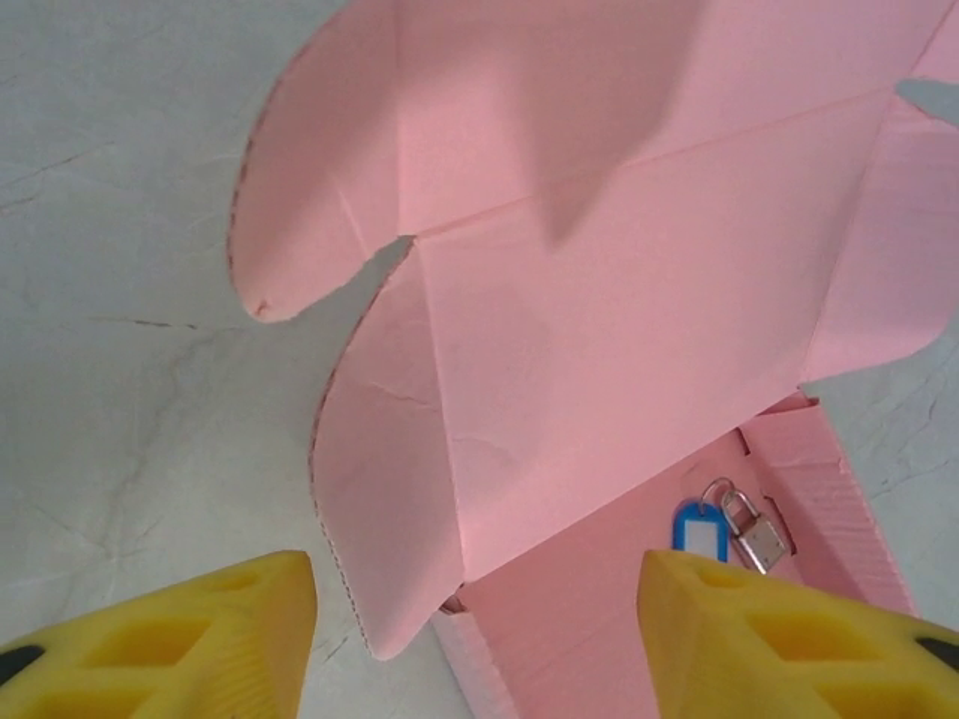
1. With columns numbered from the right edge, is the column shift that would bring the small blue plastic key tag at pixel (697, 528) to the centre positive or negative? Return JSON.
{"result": "positive"}
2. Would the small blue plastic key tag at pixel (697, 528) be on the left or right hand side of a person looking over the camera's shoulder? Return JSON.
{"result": "right"}
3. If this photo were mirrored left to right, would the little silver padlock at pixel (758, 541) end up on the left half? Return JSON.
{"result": "yes"}
